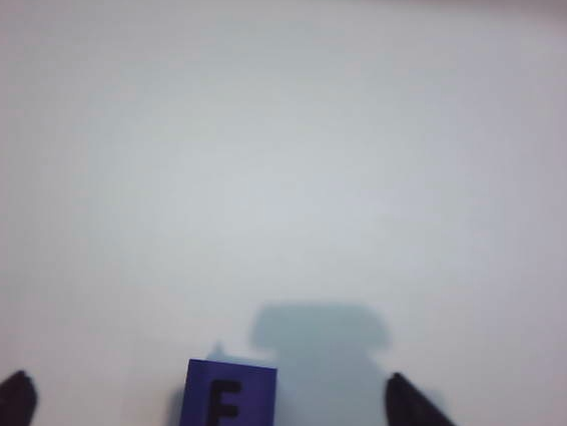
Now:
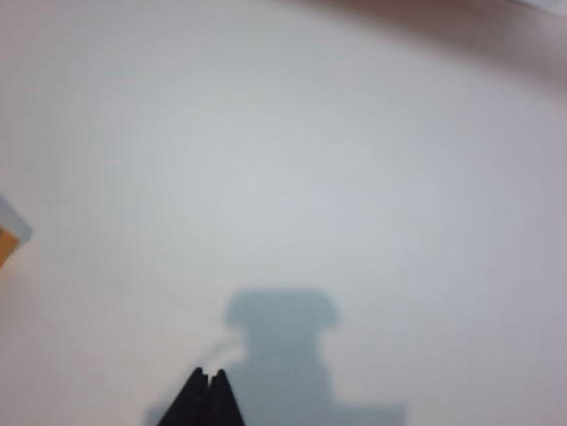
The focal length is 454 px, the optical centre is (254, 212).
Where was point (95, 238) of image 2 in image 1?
[12, 268]
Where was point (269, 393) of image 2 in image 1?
hidden
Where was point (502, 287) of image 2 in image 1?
[507, 245]
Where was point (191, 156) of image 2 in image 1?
[118, 158]
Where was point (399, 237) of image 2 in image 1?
[373, 207]
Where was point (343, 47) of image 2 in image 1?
[277, 14]
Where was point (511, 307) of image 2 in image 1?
[523, 267]
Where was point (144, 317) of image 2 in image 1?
[78, 353]
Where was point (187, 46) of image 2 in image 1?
[102, 42]
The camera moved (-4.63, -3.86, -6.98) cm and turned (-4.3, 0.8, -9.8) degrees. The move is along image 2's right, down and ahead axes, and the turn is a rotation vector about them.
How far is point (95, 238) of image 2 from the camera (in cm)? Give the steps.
Same point in image 1: (12, 268)
Lens distortion: small
With the camera's turn undone = (12, 268) rotated by (4.3, -0.8, 9.8) degrees = (1, 191)
Parallax in x = 1 - 95 = -94 px
Pixels from centre = 1 - 254 = -253 px
Depth = (focal length · move right - pixels from centre · move ahead) / parallax = (454 · (-4.63) - (-253) · (-6.98)) / (-94) = (-2102.02 - 1765.94) / (-94) = -3867.96 / (-94) = 41.1 cm
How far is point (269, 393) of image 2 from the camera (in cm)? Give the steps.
Same point in image 1: hidden, so can't triangulate
Depth ≈ 38.1 cm
